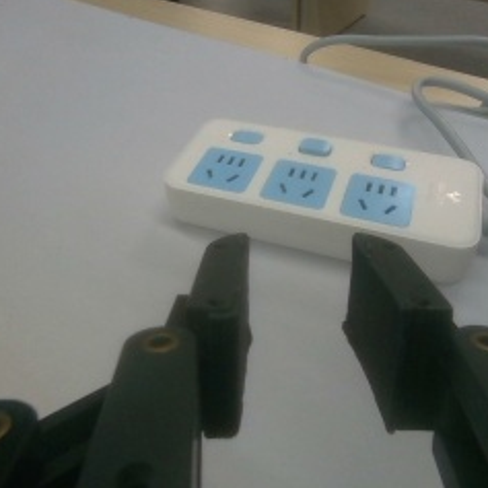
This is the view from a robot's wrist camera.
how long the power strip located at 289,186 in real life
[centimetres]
16.3 cm
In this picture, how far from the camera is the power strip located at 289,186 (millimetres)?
237 mm
